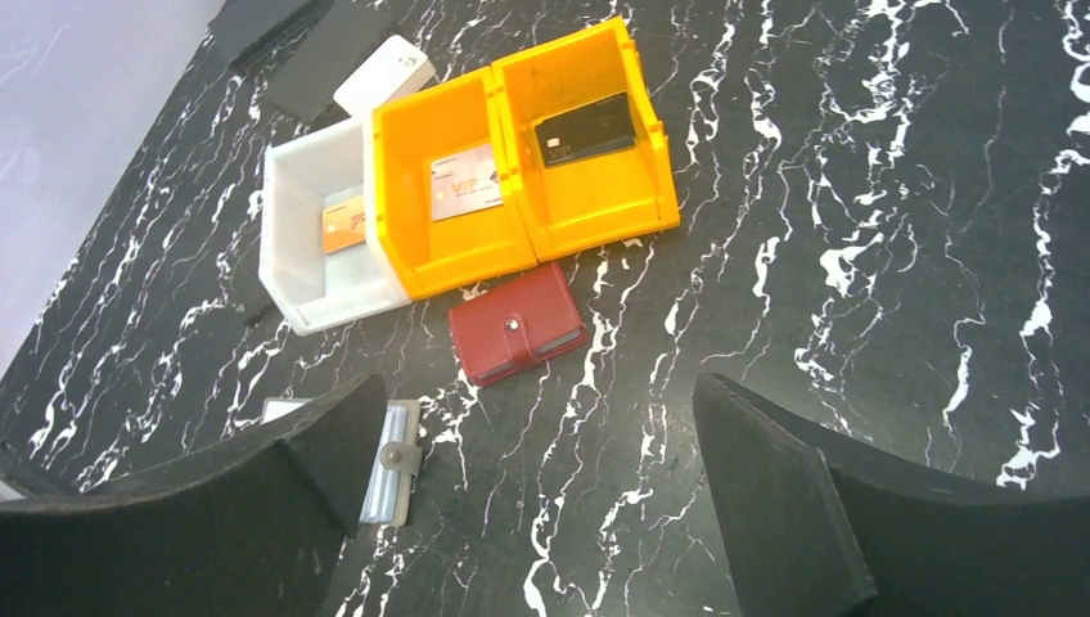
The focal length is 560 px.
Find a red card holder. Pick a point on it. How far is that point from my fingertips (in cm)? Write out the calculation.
Where the fingertips would meet: at (539, 385), depth ~ 14.9 cm
Red card holder: at (516, 327), depth ~ 45.4 cm
Forward = object depth - fingertip depth = 45.4 - 14.9 = 30.5 cm
Right of the fingertips ~ -2.2 cm
Down from the fingertips ~ -0.9 cm
Distance = sqrt(forward**2 + right**2 + down**2) = sqrt(30.5**2 + (-2.2)**2 + (-0.9)**2) = 30.6 cm
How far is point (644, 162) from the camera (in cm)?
49.5
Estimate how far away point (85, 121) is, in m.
0.728
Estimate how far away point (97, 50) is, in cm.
72.4
